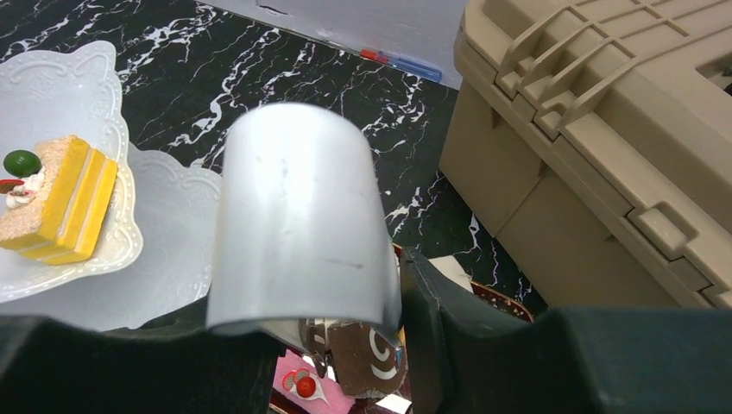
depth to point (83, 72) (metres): 0.275
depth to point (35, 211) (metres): 0.183
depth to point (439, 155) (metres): 0.440
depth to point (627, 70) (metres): 0.199
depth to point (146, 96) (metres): 0.451
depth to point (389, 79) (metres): 0.502
